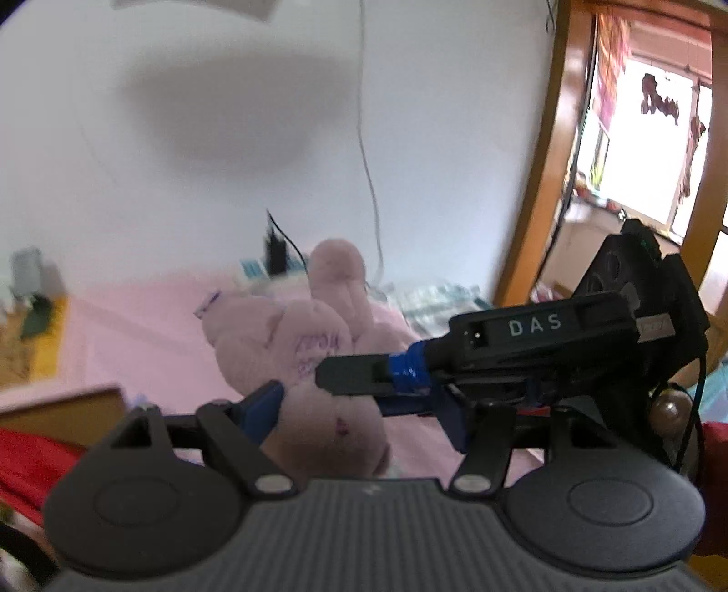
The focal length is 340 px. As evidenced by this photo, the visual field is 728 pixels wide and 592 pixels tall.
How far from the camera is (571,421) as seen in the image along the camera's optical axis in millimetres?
78

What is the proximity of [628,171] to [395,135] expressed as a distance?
1.867m

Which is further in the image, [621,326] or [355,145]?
[355,145]

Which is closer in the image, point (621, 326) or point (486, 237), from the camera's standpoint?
point (621, 326)

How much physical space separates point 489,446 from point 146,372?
0.459 meters

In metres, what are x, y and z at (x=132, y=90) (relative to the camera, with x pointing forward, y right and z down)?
(0.382, -0.411, -0.361)

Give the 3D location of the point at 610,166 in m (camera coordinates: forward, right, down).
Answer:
(1.699, 1.563, -0.892)

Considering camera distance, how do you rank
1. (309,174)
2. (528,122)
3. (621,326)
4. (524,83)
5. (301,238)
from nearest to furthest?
(621,326)
(309,174)
(301,238)
(524,83)
(528,122)

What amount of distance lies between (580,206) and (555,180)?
21.63 inches

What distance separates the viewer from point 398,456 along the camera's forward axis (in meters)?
0.347

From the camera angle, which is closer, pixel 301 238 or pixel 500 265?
pixel 301 238

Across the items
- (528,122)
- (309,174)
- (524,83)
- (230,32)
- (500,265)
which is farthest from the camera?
(500,265)

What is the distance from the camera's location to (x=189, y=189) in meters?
0.545

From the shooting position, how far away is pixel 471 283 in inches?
50.90

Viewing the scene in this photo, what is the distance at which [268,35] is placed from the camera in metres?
0.470

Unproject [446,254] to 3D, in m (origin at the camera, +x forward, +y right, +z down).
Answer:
(1.099, 0.242, -0.159)

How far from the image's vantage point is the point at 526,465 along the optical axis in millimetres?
335

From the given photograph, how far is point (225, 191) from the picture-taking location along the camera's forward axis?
1.941 feet

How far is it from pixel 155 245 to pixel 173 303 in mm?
132

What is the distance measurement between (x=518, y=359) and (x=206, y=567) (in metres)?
0.097

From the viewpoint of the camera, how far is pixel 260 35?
0.462m

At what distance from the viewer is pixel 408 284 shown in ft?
3.339

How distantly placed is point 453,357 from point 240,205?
2.087 feet
